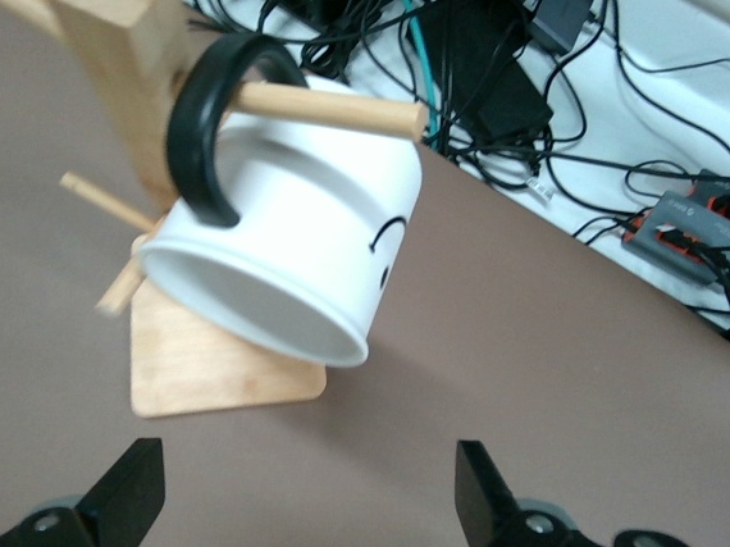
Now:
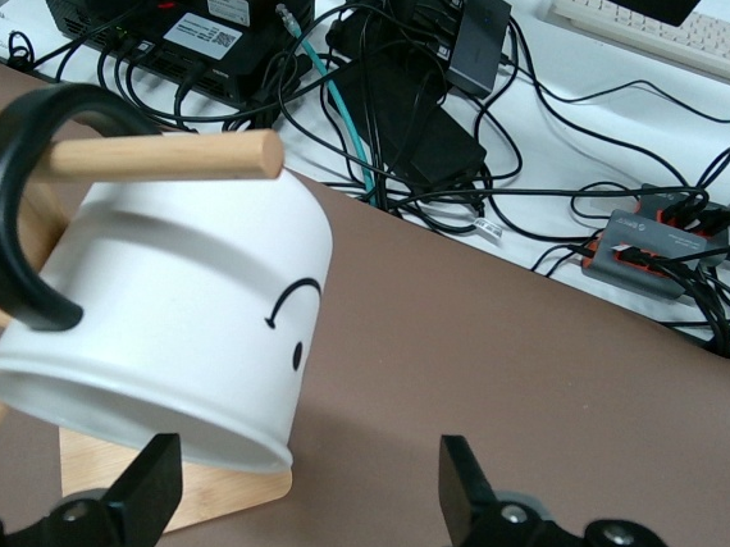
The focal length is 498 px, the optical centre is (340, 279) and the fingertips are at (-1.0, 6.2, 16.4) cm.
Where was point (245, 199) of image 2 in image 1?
[365, 145]
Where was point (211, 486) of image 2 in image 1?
[256, 378]
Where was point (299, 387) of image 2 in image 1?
[378, 302]
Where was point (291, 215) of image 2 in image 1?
[398, 164]
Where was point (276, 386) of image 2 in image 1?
[367, 298]
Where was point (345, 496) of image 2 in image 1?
[368, 406]
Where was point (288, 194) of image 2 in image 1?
[398, 144]
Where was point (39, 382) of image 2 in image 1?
[193, 264]
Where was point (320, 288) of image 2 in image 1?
[406, 227]
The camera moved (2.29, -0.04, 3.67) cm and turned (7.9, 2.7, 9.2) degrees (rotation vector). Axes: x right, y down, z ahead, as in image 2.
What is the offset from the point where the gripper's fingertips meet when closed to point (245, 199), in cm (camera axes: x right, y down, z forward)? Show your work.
Same point in image 1: (365, 145)
Lens distortion: small
With the camera's turn undone = (365, 145) rotated by (-7.9, -2.7, -9.2) degrees = (325, 216)
Parallax in x = 325 − 245 = 80 px
Pixels from centre = 325 − 340 = -15 px
Depth = (focal length × move right − pixels from centre × move ahead) / parallax = (498 × 2.29 − (-15) × 3.67) / 80 = (1140.42 − (-55.05)) / 80 = 1195.47 / 80 = 14.9 cm
Right of the camera = (x − centre x) × depth / focal length = (245 − 340) × 14.9 / 498 = -2.8 cm
Down from the camera = (y − centre y) × depth / focal length = (199 − 279) × 14.9 / 498 = -2.4 cm
Offset = (right, down, depth) − fingertips = (-2.8, -2.4, 14.9) − (-1.0, 6.2, 16.4) = (-1.8, -8.6, -1.5) cm
Would closing now pinch that exact spot? no
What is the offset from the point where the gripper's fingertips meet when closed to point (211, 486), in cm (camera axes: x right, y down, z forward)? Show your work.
Same point in image 1: (256, 378)
Lens distortion: small
With the camera's turn undone = (256, 378) rotated by (-7.9, -2.7, -9.2) degrees = (251, 468)
Parallax in x = 251 − 211 = 40 px
Pixels from centre = 251 − 340 = -89 px
Depth = (focal length × move right − pixels from centre × move ahead) / parallax = (498 × 2.29 − (-89) × 3.67) / 40 = (1140.42 − (-326.63)) / 40 = 1467.05 / 40 = 36.7 cm
Right of the camera = (x − centre x) × depth / focal length = (211 − 340) × 36.7 / 498 = -9.5 cm
Down from the camera = (y − centre y) × depth / focal length = (486 − 279) × 36.7 / 498 = 15.3 cm
Offset = (right, down, depth) − fingertips = (-9.5, 15.3, 36.7) − (-1.0, 6.2, 16.4) = (-8.5, 9.1, 20.3) cm
Would closing now pinch that exact spot? no
